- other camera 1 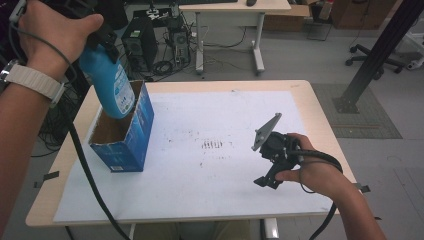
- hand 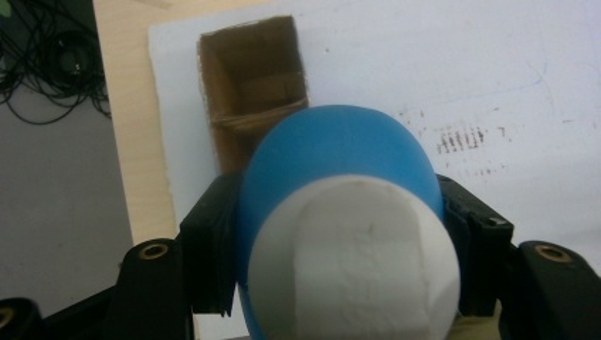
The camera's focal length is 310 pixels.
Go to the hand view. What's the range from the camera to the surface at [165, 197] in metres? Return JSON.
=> {"value_m": 0.499}
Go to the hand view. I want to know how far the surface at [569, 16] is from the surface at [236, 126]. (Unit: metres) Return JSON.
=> {"value_m": 0.524}
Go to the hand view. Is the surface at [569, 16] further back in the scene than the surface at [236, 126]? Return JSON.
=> {"value": true}
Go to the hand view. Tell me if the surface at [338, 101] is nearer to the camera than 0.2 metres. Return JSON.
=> {"value": false}
